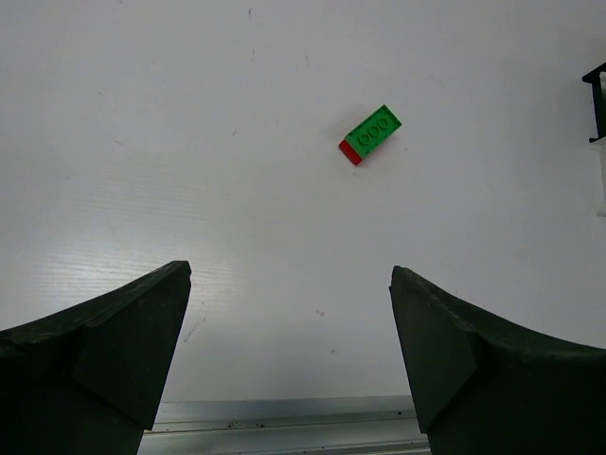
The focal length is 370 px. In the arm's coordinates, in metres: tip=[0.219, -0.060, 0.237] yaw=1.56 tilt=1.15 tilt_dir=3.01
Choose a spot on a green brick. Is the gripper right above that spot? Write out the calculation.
Green brick: pixel (366, 136)
Going straight down, the gripper lands at: (239, 303)
Gap right in the picture ≈ 0.127 m
Gap up in the picture ≈ 0.179 m
Picture right, in the arm's axes = (cos(yaw), sin(yaw)) = (cos(1.56), sin(1.56)) = (0.011, 1.000)
Picture up, in the arm's axes = (-sin(yaw), cos(yaw)) = (-1.000, 0.011)
Move = gap right × picture right + gap up × picture up = 0.127 × (0.011, 1.000) + 0.179 × (-1.000, 0.011) = (-0.178, 0.129) m
Goal = tip + move = (0.219, -0.060) + (-0.178, 0.129) = (0.041, 0.069) m
Distance to move = √((-0.178)² + 0.129²) = 0.220 m
Lined up (within 0.02 m)? 0.220 ≥ 0.02, so no
